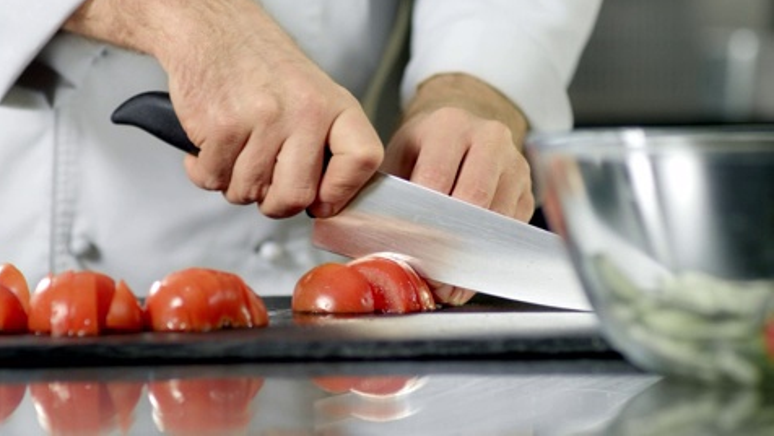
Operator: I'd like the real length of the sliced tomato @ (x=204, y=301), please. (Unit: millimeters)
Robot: 65
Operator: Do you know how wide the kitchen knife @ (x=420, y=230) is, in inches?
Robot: 1.7
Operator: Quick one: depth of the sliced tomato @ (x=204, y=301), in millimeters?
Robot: 1280
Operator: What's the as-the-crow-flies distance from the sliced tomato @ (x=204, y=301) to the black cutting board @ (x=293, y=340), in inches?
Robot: 3.4
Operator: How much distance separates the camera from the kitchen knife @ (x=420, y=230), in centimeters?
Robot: 137.6
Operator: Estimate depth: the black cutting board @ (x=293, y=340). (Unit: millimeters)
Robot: 1209
